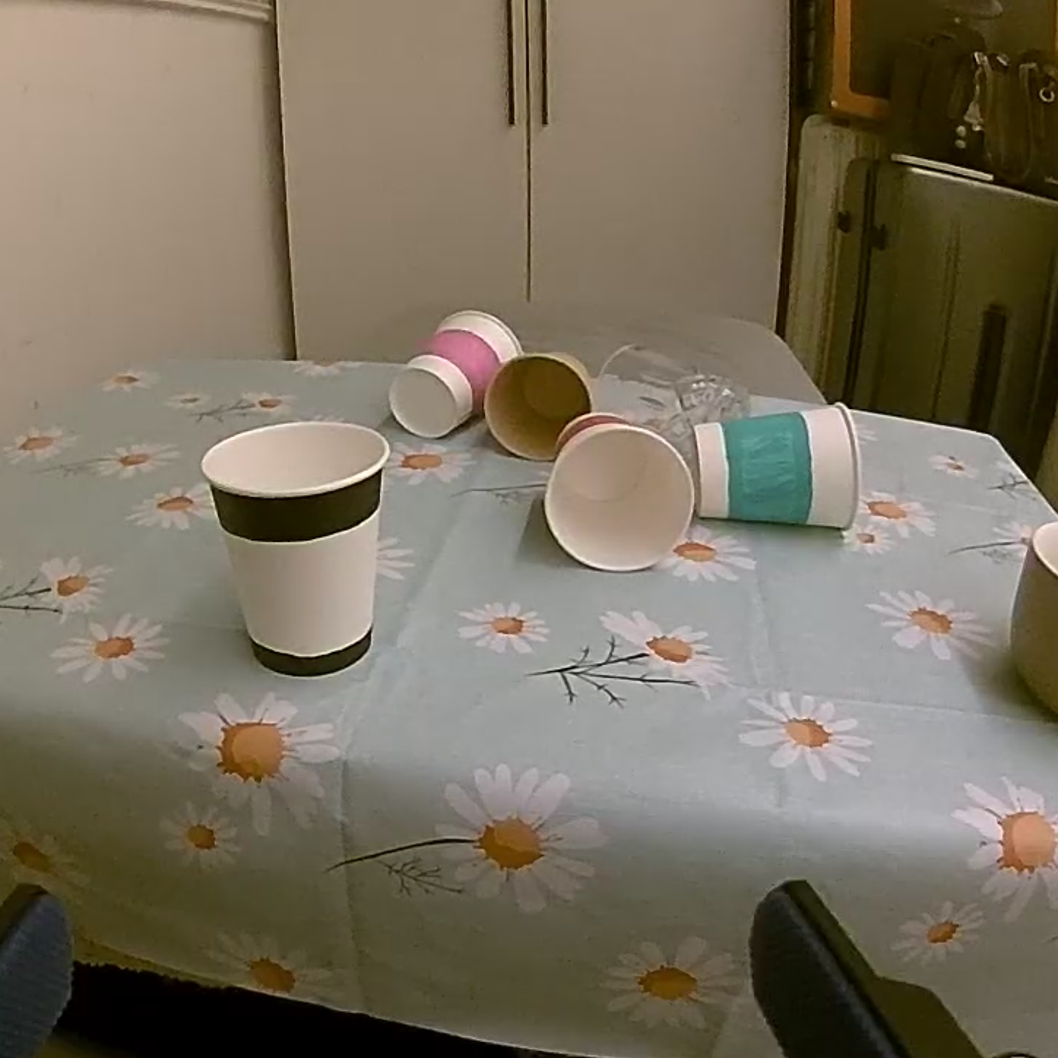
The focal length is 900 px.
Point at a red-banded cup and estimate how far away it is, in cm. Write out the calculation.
Location: (618, 491)
Endpoints: (602, 570), (638, 425)
Size in pixels = √((638 − 602)² + (570 − 425)²) = 149 px
True size ≈ 7.6 cm
Distance from the camera = focal length × true size / size in pixels = 900 × 7.6 / 149 = 45.9 cm
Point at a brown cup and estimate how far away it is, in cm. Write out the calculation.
Location: (539, 401)
Endpoints: (499, 445), (571, 358)
Size in pixels = √((571 − 499)² + (445 − 358)²) = 113 px
True size ≈ 7.4 cm
Distance from the camera = focal length × true size / size in pixels = 900 × 7.4 / 113 = 58.9 cm
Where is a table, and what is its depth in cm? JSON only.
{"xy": [513, 708], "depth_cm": 35.8}
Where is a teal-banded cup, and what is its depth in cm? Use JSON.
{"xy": [776, 469], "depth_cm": 45.3}
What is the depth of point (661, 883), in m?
0.316
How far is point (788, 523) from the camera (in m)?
0.476
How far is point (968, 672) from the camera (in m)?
0.361
